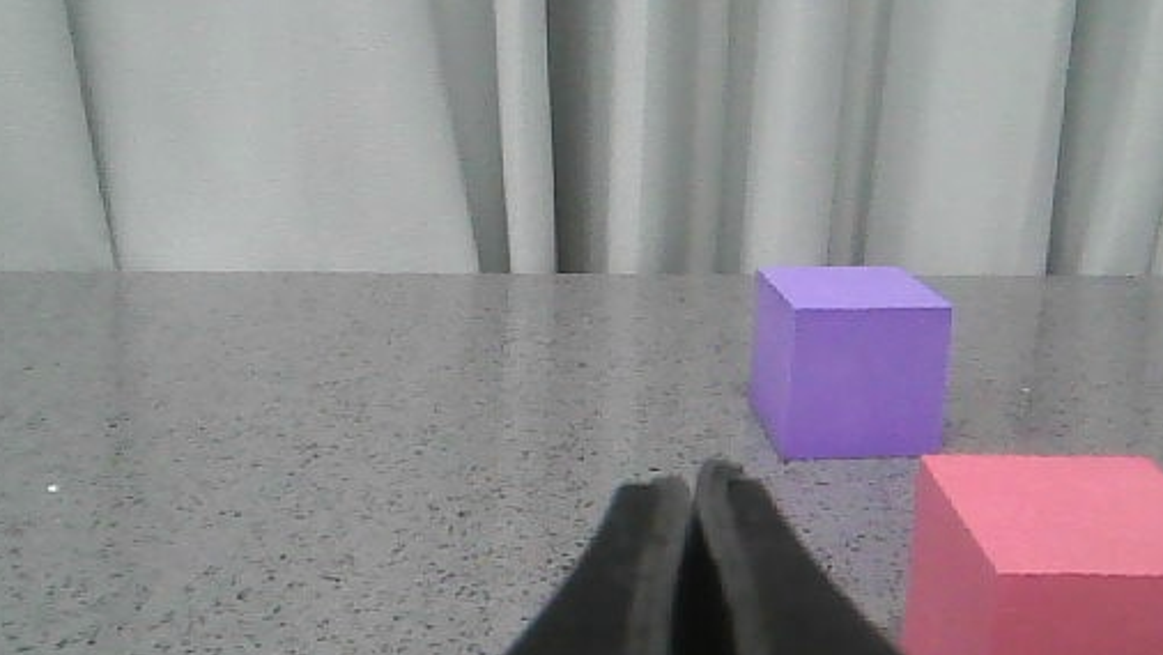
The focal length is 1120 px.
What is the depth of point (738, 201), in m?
0.689
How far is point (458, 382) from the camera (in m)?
0.487
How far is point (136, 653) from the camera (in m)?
0.291
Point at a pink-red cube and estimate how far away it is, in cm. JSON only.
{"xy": [1086, 607], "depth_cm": 23.4}
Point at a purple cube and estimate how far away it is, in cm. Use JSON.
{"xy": [851, 355], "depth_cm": 41.2}
